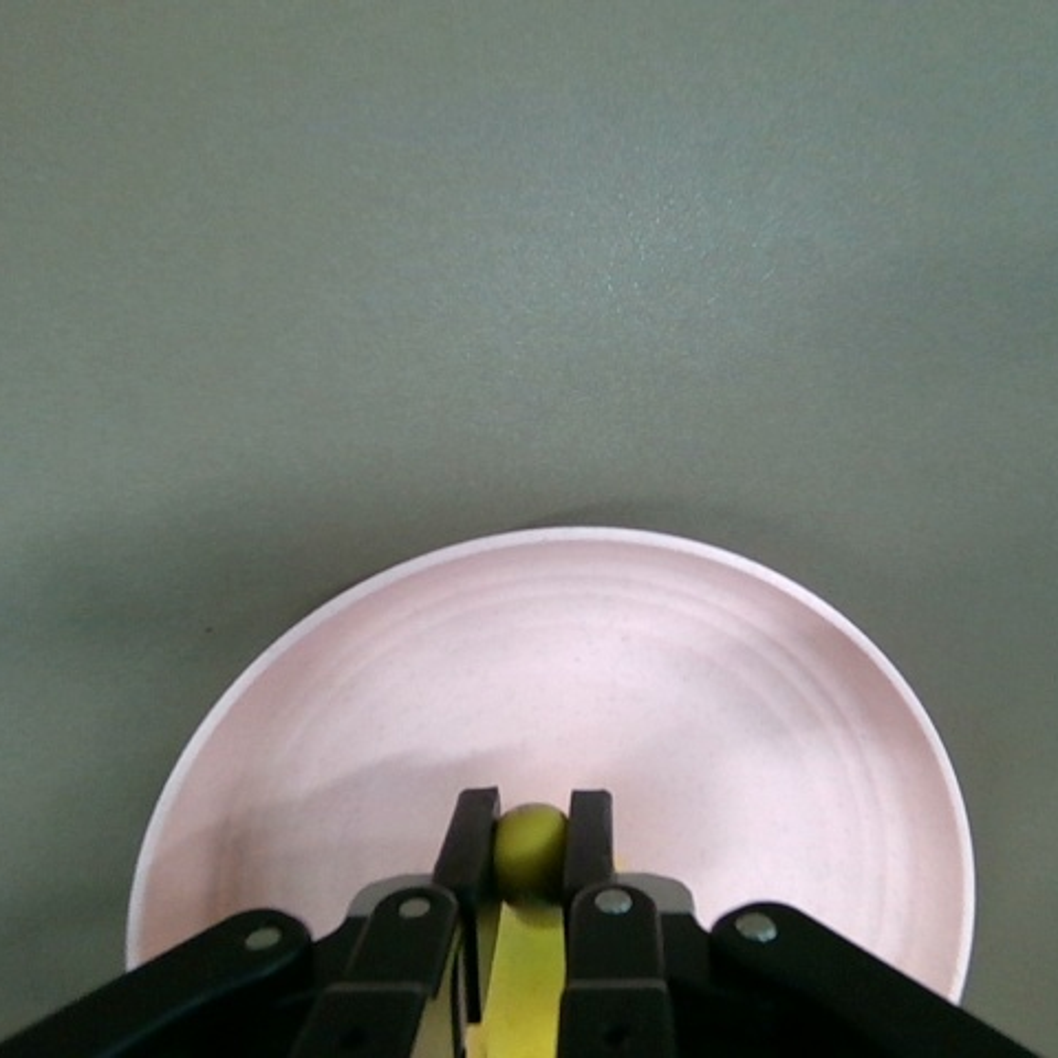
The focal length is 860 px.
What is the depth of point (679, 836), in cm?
21.2
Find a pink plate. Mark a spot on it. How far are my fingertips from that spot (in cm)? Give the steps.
Where the fingertips would meet: at (535, 843), depth ≈ 16.4 cm
Pink plate: at (545, 662), depth ≈ 20.2 cm
Forward = object depth - fingertip depth = 20.2 - 16.4 = 3.8 cm
Right of the fingertips ≈ 0.0 cm
Down from the fingertips ≈ -2.9 cm
Straight-line distance = sqrt(forward^2 + right^2 + down^2) = sqrt(3.8^2 + 0.0^2 + (-2.9)^2) = 4.8 cm
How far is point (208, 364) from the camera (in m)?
0.192
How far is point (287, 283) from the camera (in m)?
0.192
